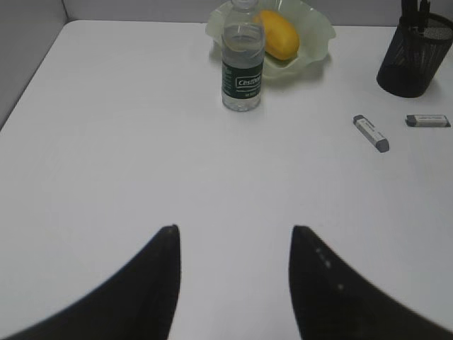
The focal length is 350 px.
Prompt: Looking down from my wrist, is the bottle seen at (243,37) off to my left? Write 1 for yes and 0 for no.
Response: 0

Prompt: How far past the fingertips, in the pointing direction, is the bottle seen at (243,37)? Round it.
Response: I'd say 37 cm.

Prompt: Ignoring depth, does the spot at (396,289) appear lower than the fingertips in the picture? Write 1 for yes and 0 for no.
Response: 1.

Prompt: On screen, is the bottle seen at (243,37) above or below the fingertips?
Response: The bottle seen at (243,37) appears above the fingertips in the image.

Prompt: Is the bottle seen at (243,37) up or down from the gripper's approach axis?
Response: Move the gripper up.

